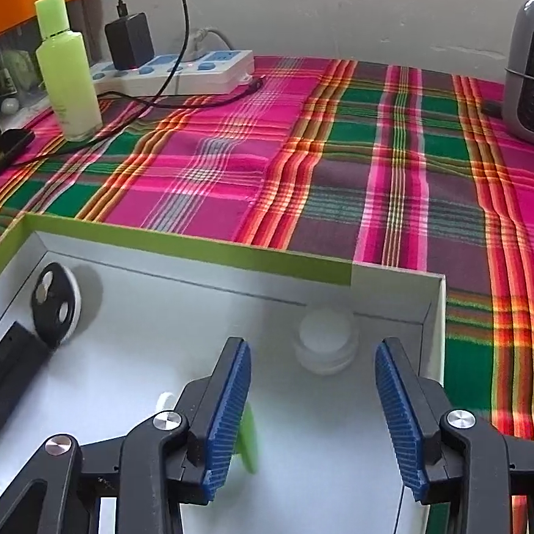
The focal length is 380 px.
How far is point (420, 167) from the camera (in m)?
0.252
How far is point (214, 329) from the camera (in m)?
0.170
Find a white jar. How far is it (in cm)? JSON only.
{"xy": [325, 338], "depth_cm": 14.6}
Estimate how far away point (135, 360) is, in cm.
15.9
